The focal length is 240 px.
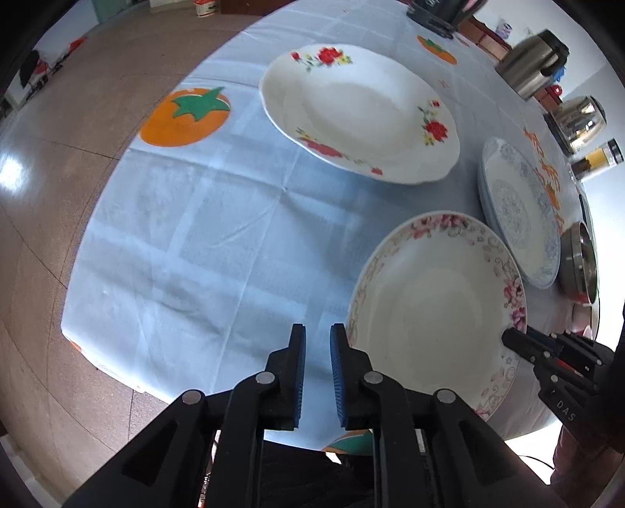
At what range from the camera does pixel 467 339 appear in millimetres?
162

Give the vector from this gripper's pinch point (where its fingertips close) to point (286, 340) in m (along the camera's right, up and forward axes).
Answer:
(-0.018, -0.011, 0.016)

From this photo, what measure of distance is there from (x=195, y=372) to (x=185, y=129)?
189mm

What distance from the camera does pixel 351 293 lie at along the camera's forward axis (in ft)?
0.520

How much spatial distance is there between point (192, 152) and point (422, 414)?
0.695 feet

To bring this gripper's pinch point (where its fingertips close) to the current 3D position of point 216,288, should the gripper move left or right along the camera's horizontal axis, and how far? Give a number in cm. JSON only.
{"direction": "left", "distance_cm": 6.2}

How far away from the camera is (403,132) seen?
0.187 metres

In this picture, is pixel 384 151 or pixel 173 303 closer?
pixel 173 303

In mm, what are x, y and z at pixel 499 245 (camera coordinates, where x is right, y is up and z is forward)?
(149, 19, 151)

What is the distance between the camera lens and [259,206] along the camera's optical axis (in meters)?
0.157

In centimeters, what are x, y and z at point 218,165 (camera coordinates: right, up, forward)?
(-7.2, 7.7, 15.6)

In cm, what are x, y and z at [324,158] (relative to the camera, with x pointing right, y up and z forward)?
(0.6, 6.7, 13.4)

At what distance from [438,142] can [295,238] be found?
0.155 metres

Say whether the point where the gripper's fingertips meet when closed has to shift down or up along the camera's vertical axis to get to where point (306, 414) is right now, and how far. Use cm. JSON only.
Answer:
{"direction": "down", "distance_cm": 6.2}

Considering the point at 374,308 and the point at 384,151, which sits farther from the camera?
the point at 384,151

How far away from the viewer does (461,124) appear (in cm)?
21.5

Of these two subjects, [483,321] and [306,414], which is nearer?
[306,414]

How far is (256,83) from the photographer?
0.174m

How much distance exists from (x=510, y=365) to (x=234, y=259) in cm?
23.9

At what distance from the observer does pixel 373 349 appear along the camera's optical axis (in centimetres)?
14.6

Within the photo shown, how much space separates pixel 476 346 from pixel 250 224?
20.3 cm

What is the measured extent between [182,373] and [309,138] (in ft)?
0.593

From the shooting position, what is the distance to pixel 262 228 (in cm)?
15.5

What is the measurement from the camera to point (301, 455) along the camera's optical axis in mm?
136

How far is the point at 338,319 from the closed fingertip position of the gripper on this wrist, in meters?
0.029
